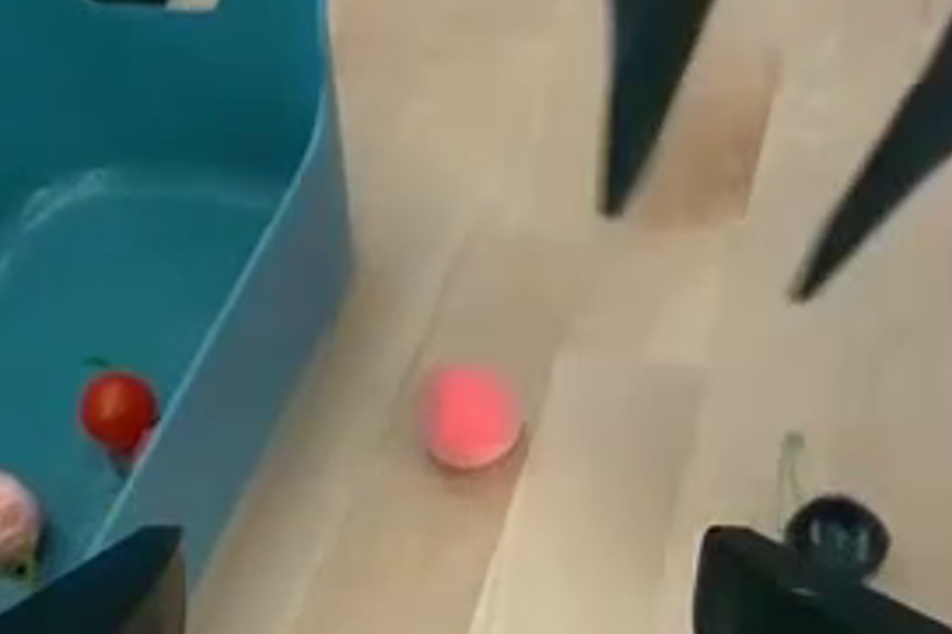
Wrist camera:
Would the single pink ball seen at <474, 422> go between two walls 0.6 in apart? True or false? False
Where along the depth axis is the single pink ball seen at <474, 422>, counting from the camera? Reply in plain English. Roughly 13.4 in.
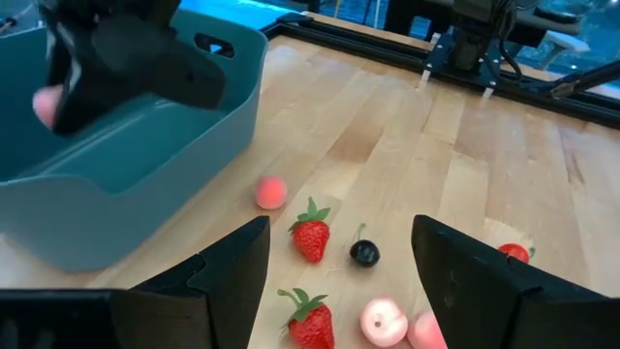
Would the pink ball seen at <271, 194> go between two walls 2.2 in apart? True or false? True
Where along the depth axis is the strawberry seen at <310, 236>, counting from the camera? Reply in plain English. Roughly 10.5 in.
